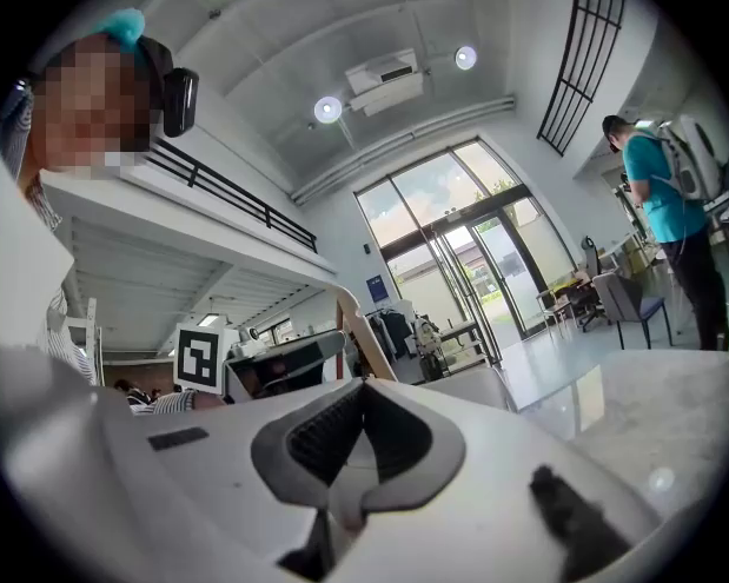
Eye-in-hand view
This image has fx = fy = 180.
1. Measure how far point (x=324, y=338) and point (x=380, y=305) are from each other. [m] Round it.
3.2 m
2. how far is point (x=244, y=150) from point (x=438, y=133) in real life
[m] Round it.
4.5 m
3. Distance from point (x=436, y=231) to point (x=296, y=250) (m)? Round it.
2.4 m
